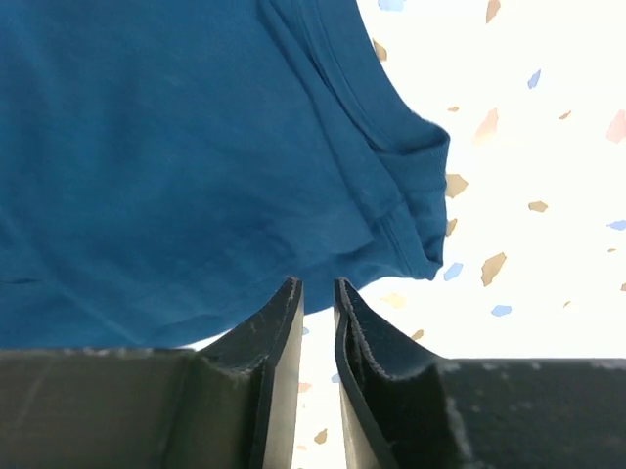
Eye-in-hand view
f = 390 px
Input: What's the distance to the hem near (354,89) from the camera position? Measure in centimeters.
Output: Approximately 18.2 centimeters
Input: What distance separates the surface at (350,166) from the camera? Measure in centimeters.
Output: Approximately 19.9 centimeters
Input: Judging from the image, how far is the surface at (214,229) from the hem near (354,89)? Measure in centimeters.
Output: Approximately 10.2 centimeters
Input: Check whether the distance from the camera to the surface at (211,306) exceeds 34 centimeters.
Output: No
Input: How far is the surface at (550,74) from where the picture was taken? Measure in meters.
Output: Approximately 0.192 meters
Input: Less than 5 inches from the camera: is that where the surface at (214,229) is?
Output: No
